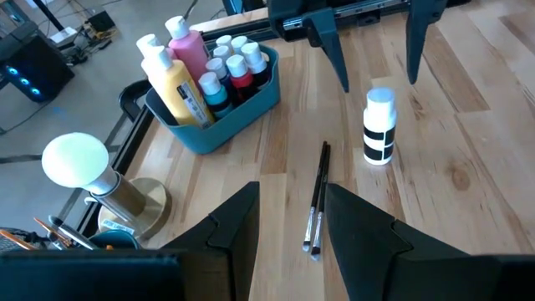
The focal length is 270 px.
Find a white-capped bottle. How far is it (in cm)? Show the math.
Pixel: (378, 126)
Edges: (364, 126), (395, 126)
Apparent span = 395 − 364 = 31 px
Real span ≈ 3.2 cm
Depth = focal length × real span / apparent span = 270 × 3.2 / 31 = 27.9 cm
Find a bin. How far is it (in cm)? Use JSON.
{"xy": [250, 113], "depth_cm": 42.6}
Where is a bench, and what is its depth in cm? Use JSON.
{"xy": [468, 167], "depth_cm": 30.3}
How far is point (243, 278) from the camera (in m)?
0.074
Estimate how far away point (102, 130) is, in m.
2.195
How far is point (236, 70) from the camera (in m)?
0.393
